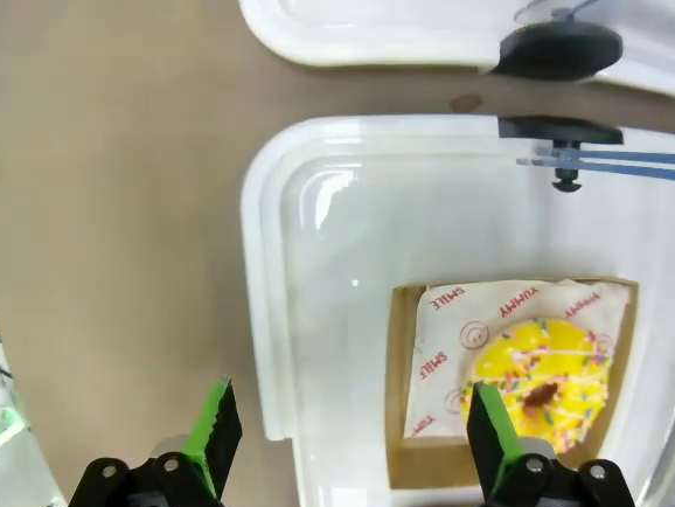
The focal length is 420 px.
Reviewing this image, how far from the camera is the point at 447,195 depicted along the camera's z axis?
0.710 feet

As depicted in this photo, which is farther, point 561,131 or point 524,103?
point 524,103

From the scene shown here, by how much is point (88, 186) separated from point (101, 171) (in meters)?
0.01

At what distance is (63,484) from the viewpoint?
0.30 m

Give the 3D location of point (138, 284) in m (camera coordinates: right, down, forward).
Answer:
(-0.125, 0.019, 0.246)

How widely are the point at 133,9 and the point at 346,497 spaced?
355 millimetres

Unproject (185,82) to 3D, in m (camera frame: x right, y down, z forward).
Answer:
(-0.086, -0.098, 0.218)

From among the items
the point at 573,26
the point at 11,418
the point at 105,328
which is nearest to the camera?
the point at 573,26

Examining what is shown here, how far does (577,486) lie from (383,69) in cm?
20.5

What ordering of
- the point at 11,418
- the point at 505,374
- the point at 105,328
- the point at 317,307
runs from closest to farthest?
the point at 505,374, the point at 317,307, the point at 105,328, the point at 11,418

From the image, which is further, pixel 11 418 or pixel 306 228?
pixel 11 418

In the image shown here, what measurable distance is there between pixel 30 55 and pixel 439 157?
0.28 m

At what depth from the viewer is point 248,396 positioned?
25.9cm

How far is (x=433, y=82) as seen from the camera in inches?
8.31

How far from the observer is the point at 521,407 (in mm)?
210

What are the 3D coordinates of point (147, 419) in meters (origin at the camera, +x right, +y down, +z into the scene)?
(-0.138, 0.120, 0.269)

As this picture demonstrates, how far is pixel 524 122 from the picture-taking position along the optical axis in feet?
0.52

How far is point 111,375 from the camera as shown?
10.36 inches

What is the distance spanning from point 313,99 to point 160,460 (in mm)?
187

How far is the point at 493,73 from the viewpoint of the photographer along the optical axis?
0.20 metres

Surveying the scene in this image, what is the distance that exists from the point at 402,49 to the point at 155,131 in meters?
0.14

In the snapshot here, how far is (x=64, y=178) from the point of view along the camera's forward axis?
0.23 metres
